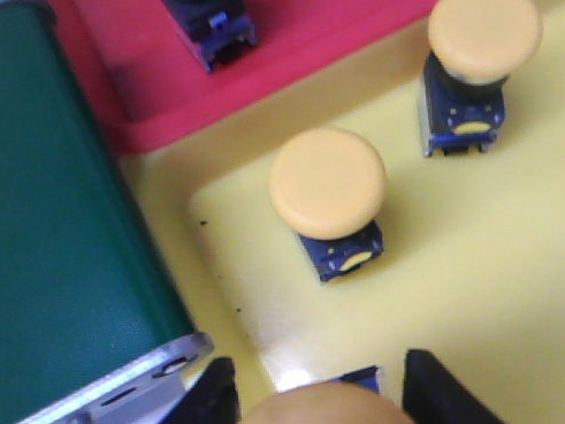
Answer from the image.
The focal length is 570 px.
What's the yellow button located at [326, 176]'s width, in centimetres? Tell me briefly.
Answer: Somewhere near 3.7 centimetres.
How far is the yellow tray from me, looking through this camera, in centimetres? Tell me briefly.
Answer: Close to 24.5 centimetres.
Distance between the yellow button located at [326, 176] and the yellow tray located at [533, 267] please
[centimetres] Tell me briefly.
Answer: About 11.5 centimetres apart.
